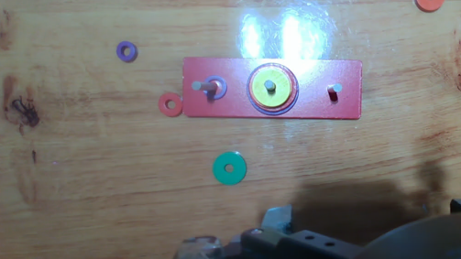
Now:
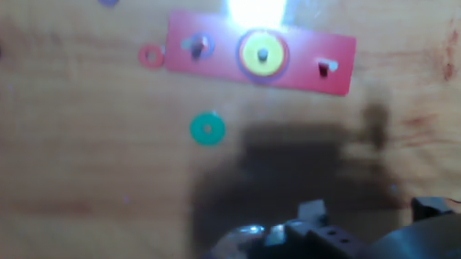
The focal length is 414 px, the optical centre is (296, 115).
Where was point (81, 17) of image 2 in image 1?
[105, 77]
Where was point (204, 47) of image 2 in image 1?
[218, 88]
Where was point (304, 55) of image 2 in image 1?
[312, 83]
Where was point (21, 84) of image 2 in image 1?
[56, 144]
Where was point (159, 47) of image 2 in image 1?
[177, 94]
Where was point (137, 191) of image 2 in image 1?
[169, 235]
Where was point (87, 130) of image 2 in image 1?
[118, 180]
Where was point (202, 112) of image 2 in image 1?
[222, 150]
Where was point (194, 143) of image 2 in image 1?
[218, 181]
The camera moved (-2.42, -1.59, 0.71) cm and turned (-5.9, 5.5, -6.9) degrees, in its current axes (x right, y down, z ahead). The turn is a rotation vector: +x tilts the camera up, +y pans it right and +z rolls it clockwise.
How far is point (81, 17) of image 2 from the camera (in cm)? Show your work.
In image 1: (105, 77)
Lens distortion: small
Corrected for the turn = (105, 77) rotated by (5.9, -5.5, 6.9) degrees = (60, 3)
Disparity in x = 60 - 81 = -21 px
Pixels from centre = 60 - 296 = -236 px
Depth = (focal length * move right - pixels from centre * move ahead) / disparity = (414 * (-2.42) - (-236) * 0.71) / (-21) = (-1001.88 - (-167.56)) / (-21) = -834.32 / (-21) = 39.7 cm
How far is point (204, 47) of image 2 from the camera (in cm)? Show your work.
In image 1: (218, 88)
Lens distortion: small
Corrected for the turn = (218, 88) rotated by (5.9, -5.5, 6.9) degrees = (181, 32)
Disparity in x = 181 - 204 = -23 px
Pixels from centre = 181 - 296 = -115 px
Depth = (focal length * move right - pixels from centre * move ahead) / disparity = (414 * (-2.42) - (-115) * 0.71) / (-23) = (-1001.88 - (-81.65)) / (-23) = -920.23 / (-23) = 40.0 cm
